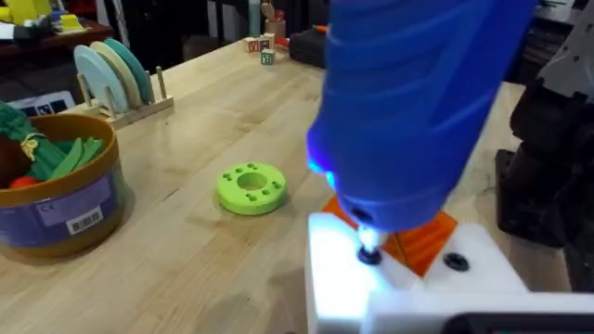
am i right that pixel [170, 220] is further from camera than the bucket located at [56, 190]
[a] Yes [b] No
a
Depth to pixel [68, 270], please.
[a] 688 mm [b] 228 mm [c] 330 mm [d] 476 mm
c
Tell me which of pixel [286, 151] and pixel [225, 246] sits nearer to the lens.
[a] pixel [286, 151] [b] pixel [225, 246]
b
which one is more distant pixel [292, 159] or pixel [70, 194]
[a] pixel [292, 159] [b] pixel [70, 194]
a
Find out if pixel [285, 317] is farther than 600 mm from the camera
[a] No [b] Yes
a
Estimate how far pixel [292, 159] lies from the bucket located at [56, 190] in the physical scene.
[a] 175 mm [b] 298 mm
b
